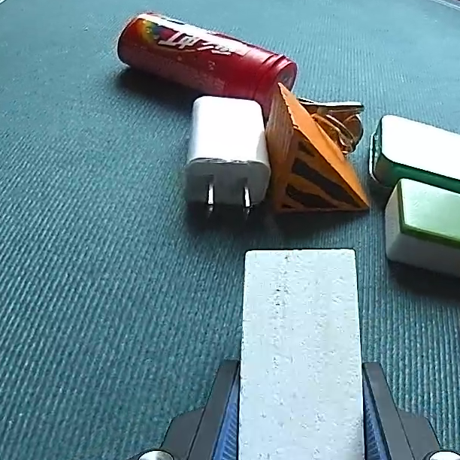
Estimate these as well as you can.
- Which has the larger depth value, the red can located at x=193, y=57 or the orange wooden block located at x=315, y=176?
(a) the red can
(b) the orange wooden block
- a
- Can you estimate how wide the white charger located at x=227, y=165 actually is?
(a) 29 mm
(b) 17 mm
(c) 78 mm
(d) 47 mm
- a
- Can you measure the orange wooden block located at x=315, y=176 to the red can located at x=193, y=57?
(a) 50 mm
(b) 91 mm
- b
